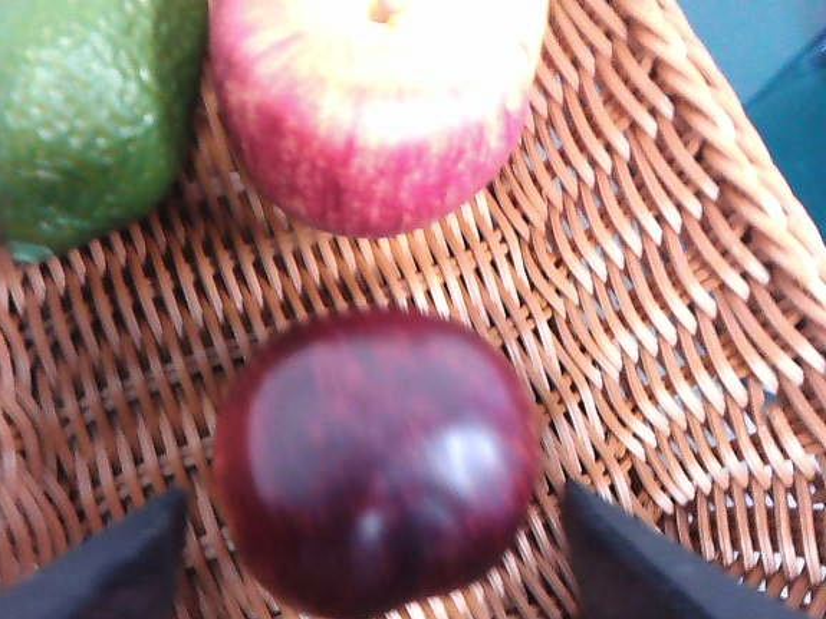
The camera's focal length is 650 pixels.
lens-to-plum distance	102 mm
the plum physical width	57 mm
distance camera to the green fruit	127 mm
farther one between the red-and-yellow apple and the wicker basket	the wicker basket
